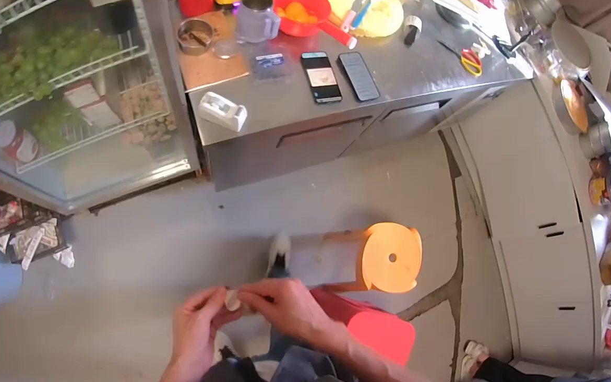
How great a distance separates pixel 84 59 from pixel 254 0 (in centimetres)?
44.6

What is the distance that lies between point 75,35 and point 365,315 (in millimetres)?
1159

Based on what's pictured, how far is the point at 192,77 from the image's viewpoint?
747mm

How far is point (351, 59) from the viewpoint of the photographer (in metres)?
0.87

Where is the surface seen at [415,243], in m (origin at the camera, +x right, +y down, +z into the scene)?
(0.430, 0.202, 1.188)

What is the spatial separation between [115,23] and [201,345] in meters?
1.50

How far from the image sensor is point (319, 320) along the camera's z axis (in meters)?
0.42

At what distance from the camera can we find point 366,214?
1.72 meters

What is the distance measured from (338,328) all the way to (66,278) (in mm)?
1393

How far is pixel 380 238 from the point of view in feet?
3.75

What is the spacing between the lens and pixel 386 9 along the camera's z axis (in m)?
0.94

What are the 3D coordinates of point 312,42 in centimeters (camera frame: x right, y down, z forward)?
(3.3, -45.6, 92.1)

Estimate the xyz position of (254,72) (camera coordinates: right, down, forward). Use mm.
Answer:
(-125, -305, 784)

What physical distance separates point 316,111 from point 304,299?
20.56 inches

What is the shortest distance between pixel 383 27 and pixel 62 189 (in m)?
1.30

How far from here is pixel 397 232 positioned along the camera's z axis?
1162 mm

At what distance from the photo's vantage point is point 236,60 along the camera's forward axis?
0.79m

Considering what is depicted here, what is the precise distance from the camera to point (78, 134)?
710mm
